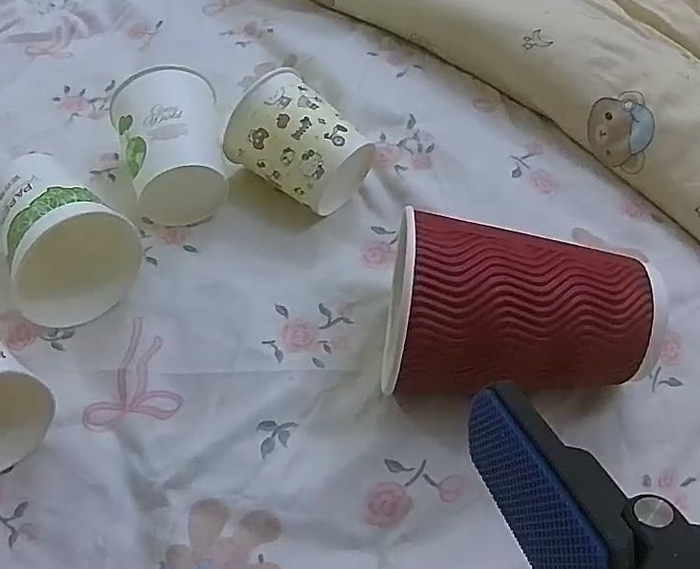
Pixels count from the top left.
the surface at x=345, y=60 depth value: 44 cm
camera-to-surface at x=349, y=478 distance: 26 cm
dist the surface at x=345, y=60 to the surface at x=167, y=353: 27 cm
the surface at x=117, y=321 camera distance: 30 cm
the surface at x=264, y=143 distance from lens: 33 cm
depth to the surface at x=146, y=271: 32 cm
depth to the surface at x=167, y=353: 29 cm
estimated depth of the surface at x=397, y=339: 25 cm
